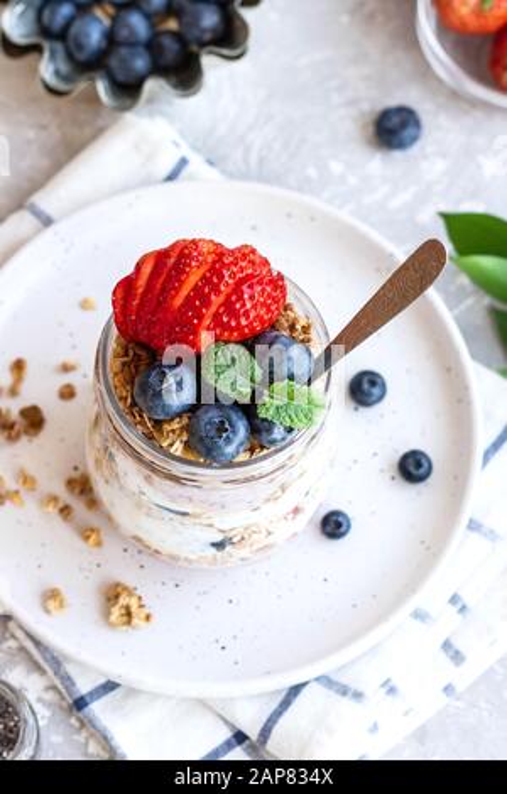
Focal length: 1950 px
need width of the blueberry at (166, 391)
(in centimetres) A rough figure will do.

My estimate is 2 centimetres.

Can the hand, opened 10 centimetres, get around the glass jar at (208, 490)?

yes

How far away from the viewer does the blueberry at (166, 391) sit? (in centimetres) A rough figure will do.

The depth is 58 centimetres.

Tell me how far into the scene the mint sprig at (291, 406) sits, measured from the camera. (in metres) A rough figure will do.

Maybe 0.58 metres.

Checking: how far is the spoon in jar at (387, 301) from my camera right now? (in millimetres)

598 millimetres from the camera.

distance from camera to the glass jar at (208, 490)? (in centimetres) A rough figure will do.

The glass jar at (208, 490) sits about 61 centimetres away.

